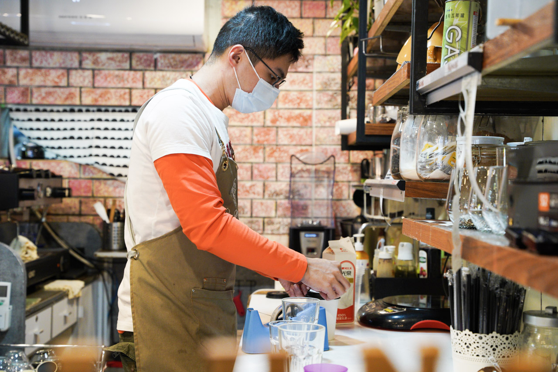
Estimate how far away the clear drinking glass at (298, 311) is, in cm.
119.7
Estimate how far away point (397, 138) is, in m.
1.53
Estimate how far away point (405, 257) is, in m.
2.02
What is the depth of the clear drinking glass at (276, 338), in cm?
98.8
